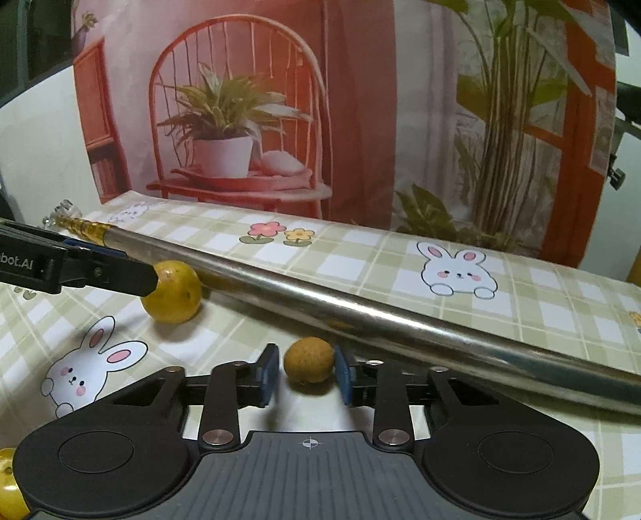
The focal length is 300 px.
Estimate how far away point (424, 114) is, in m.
0.398
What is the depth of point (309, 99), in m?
0.445
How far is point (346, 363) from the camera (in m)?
0.115
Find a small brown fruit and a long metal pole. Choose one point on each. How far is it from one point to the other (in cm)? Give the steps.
Small brown fruit: at (308, 362), depth ≈ 15.4 cm
Long metal pole: at (417, 338), depth ≈ 16.6 cm
Offset in the image plane ≈ 6.5 cm
Depth offset = 16.6 - 15.4 = 1.2 cm
Distance = √(offset in the image plane² + depth offset²) = √(6.5² + 1.2²) = 6.6 cm
